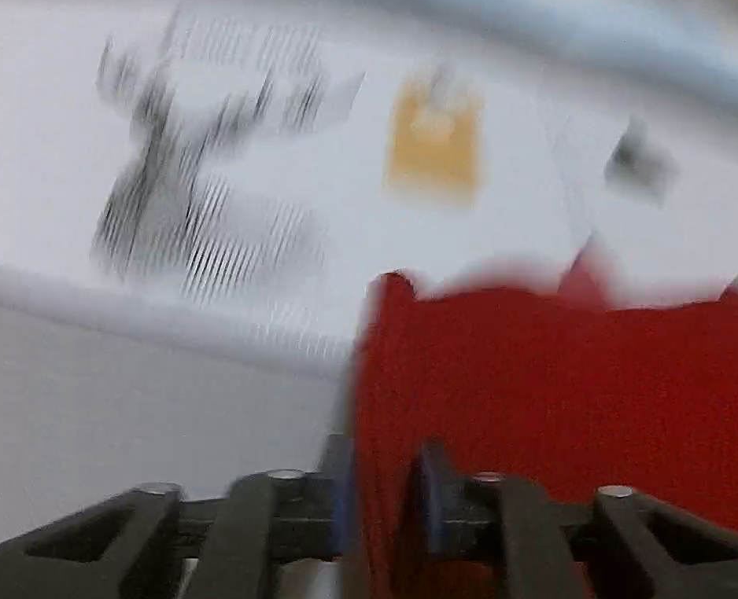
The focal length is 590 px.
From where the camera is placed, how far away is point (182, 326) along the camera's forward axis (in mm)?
252

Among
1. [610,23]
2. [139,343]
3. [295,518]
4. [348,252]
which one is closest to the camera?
[295,518]

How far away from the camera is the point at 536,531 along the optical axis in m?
0.082

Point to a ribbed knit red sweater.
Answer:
[681,410]

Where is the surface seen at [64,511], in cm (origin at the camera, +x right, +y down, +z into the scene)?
(-11.7, 8.0, 19.1)

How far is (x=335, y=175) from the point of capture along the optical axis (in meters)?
0.330

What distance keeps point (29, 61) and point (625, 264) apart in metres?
0.437

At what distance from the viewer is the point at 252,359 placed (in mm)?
249

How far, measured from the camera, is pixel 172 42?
0.393m

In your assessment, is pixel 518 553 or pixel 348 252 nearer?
pixel 518 553

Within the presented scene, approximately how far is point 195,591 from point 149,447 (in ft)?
0.539

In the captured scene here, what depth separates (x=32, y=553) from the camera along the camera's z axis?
7.0 cm

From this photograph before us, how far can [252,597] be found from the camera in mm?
65

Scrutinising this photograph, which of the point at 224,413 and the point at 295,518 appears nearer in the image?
the point at 295,518

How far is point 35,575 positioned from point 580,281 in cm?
30.6

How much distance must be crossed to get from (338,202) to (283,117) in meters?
0.082

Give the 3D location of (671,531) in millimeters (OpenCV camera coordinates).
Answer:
(49, 37, 80)

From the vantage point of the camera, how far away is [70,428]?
21.2cm
